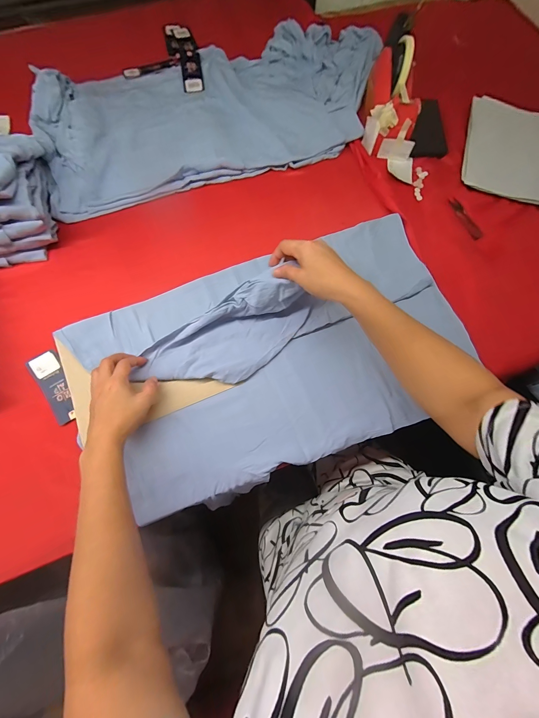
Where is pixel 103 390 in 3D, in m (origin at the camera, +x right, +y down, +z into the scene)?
(-0.221, 0.042, 0.370)

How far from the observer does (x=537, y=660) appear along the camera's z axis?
0.132 m

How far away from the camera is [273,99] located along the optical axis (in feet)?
2.009

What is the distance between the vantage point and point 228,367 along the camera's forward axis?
430 millimetres

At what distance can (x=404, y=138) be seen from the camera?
0.556m

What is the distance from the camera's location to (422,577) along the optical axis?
19.3 cm

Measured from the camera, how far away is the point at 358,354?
46.1 centimetres

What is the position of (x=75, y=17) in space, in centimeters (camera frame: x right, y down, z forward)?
(-60.0, -105.6, 85.7)

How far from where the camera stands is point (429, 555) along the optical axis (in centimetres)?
20.1

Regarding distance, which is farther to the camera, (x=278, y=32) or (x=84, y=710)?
(x=278, y=32)

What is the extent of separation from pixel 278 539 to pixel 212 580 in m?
0.511

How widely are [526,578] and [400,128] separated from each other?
700 mm

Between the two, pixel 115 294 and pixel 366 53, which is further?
pixel 366 53

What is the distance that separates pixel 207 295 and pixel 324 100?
20.42 inches

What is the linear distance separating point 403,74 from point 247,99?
0.313 meters

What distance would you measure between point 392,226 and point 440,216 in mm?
125

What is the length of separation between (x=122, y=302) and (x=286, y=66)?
26.22 inches

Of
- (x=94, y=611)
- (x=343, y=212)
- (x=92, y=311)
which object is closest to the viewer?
(x=94, y=611)

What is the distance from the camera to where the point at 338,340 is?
1.533 feet

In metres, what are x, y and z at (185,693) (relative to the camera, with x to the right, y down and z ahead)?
(-0.175, 0.699, 0.579)

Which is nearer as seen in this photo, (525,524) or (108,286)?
(525,524)

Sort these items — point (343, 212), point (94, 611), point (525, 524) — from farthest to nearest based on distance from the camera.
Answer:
point (343, 212) > point (94, 611) > point (525, 524)

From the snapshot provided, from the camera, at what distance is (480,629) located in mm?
154
